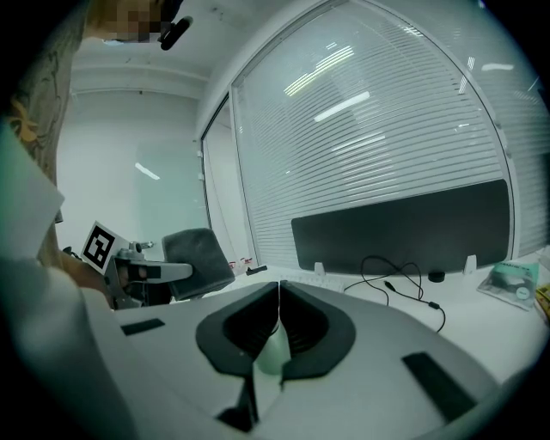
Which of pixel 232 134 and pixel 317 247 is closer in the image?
pixel 317 247

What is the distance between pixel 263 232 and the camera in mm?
782

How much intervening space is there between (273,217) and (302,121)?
1.651 ft

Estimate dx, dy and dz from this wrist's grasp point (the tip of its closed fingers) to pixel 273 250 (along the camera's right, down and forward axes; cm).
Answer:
(-1.2, 13.1, 63.3)

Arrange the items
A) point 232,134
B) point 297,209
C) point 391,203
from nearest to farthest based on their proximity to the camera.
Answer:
point 391,203 → point 297,209 → point 232,134

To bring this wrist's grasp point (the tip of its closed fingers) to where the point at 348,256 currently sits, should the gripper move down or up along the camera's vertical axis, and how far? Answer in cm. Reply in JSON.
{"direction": "down", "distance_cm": 8.2}

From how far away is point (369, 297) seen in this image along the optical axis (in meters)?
0.285

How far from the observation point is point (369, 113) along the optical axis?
0.322m

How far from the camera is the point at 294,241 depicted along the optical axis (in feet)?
2.061

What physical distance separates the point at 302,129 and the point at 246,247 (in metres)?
1.879

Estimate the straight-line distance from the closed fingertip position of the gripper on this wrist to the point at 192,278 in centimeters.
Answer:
16.5

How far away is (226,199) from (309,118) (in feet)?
5.759

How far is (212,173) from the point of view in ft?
6.074

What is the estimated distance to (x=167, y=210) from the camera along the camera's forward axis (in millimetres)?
1246

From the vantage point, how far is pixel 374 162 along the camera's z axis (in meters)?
0.354

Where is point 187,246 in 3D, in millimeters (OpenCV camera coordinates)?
(-162, 50, 207)

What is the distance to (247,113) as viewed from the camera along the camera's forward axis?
2.517ft

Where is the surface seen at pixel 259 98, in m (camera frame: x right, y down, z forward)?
(-0.113, -0.793, 0.671)

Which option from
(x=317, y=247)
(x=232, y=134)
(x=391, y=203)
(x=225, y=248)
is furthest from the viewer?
(x=225, y=248)

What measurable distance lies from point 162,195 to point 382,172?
6.235 feet

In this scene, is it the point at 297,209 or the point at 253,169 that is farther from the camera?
the point at 253,169

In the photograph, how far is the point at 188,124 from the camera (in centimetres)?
144.5

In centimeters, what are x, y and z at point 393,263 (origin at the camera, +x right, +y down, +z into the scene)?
(36.7, 14.1, 31.8)

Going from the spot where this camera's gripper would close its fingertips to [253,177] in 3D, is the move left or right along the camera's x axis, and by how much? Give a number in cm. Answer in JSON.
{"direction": "left", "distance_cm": 13.8}

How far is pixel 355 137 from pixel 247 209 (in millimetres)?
717

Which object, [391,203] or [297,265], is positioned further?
[297,265]

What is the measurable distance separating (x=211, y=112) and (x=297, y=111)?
128.8 cm
